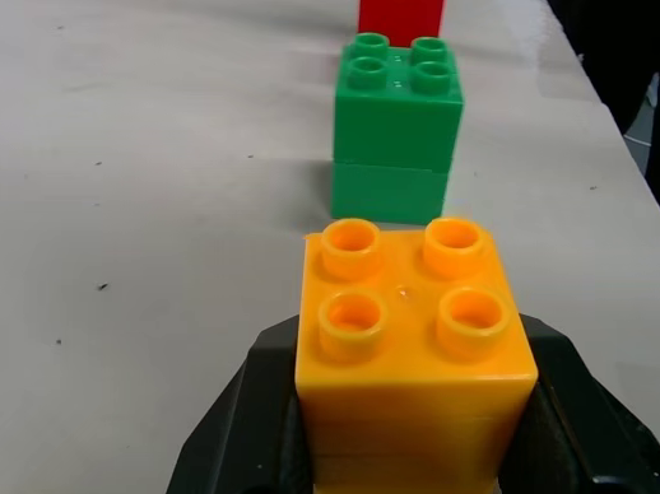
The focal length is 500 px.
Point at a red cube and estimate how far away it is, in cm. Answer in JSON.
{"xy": [401, 14], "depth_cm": 17.4}
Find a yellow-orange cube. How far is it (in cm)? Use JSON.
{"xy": [416, 377], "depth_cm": 6.6}
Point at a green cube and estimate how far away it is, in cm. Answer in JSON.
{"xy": [396, 122], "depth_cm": 11.8}
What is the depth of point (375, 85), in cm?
11.7
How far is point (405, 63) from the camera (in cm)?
12.8
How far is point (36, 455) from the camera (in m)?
0.088
